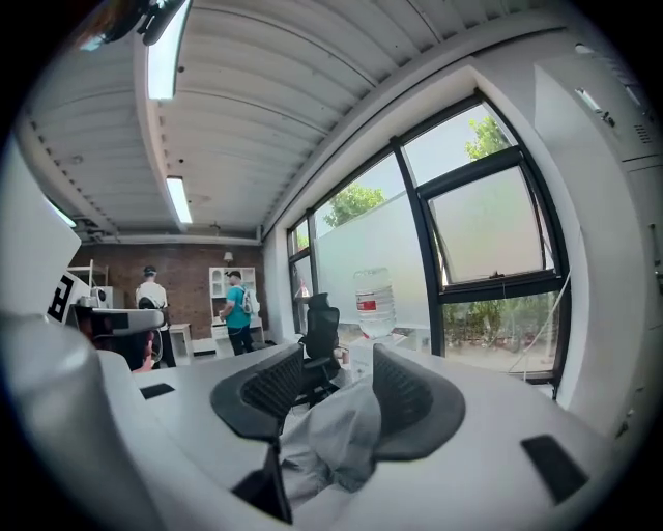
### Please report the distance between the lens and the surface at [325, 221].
Around 258 cm.

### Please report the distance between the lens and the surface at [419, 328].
Around 136 cm.

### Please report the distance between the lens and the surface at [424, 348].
Around 135 cm.

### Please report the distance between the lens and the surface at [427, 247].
Around 116 cm.

